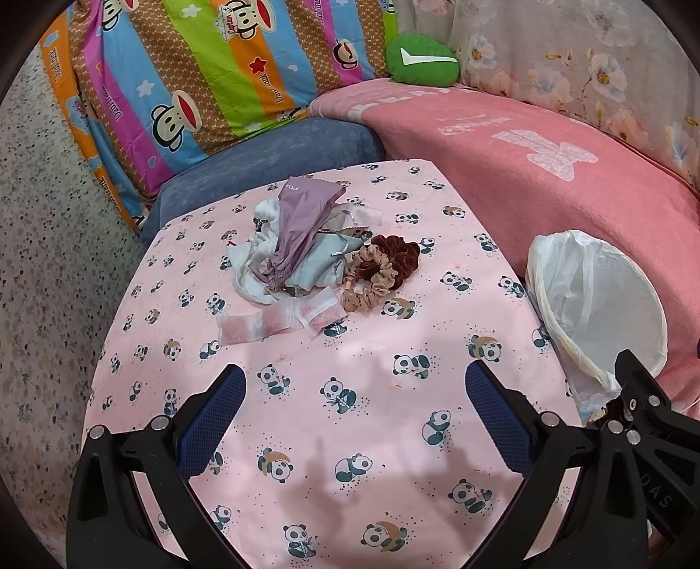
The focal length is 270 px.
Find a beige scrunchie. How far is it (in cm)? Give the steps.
Pixel: (383, 281)
Opposite edges: (356, 309), (380, 250)
Apparent size = √((380 − 356)² + (309 − 250)²) = 64 px
True size ≈ 6.8 cm
Distance from the camera = focal length × true size ÷ apparent size = 270 × 6.8 ÷ 64 = 28.7 cm
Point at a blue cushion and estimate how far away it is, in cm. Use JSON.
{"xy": [309, 145], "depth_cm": 72.0}
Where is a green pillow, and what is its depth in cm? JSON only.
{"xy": [416, 60], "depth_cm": 87.7}
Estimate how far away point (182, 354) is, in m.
0.287
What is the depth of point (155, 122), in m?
0.589
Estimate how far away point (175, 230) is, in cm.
51.2
